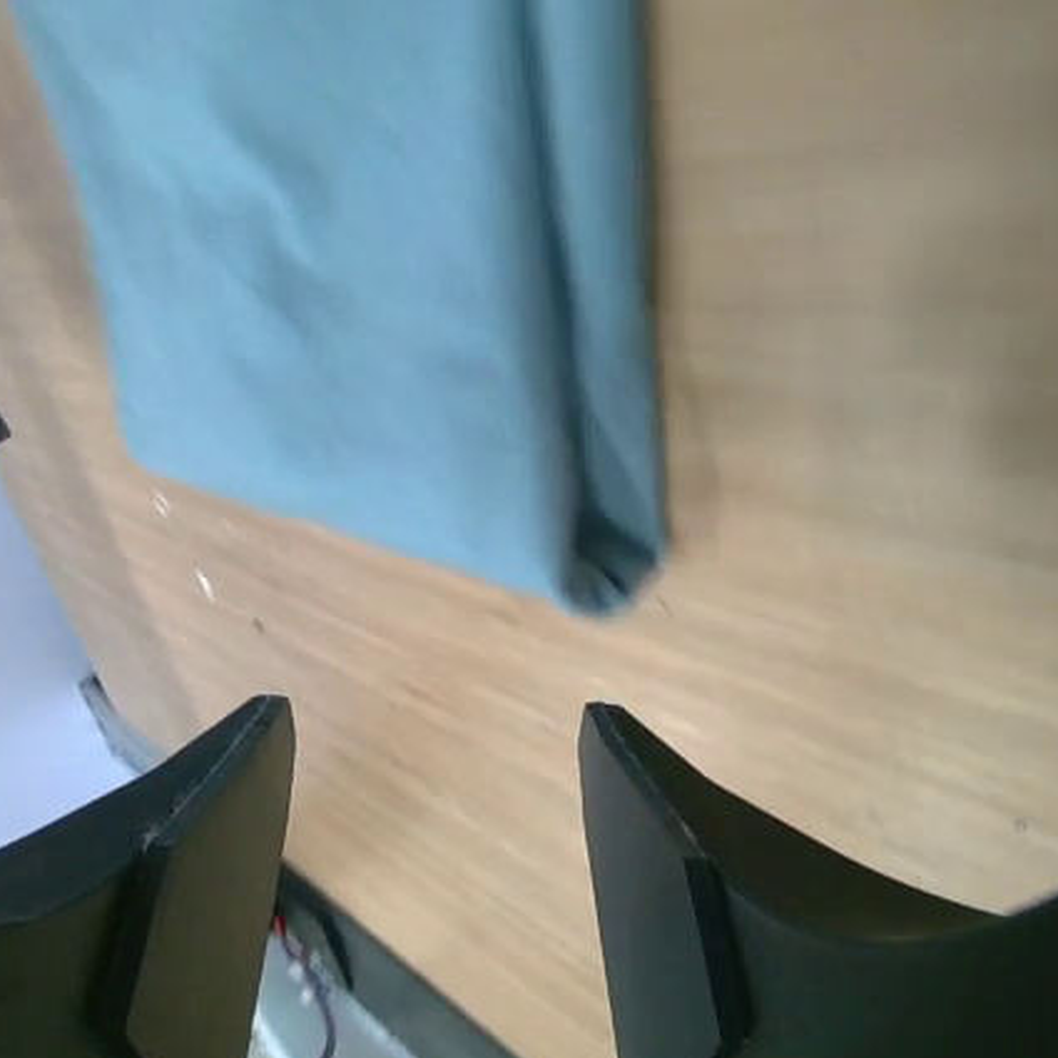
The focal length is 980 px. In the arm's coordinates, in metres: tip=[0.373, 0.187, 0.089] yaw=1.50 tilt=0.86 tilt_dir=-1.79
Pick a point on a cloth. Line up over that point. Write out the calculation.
Cloth: at (364, 210)
Where the gripper would land: (742, 508)
Error right in the picture ≈ -0.088 m
Error up in the picture ≈ 0.037 m
Picture right, in the arm's axes = (cos(yaw), sin(yaw)) = (cos(1.50), sin(1.50)) = (0.071, 0.997)
Picture up, in the arm's axes = (-sin(yaw), cos(yaw)) = (-0.997, 0.071)
Move = error right × picture right + error up × picture up = -0.088 × (0.071, 0.997) + 0.037 × (-0.997, 0.071) = (-0.043, -0.085) m
New position = tip + move = (0.373, 0.187) + (-0.043, -0.085) = (0.330, 0.102) m
Length of the move = √((-0.043)² + (-0.085)²) = 0.095 m
Lined up already (within 0.02 m)? 0.095 ≥ 0.02, so no
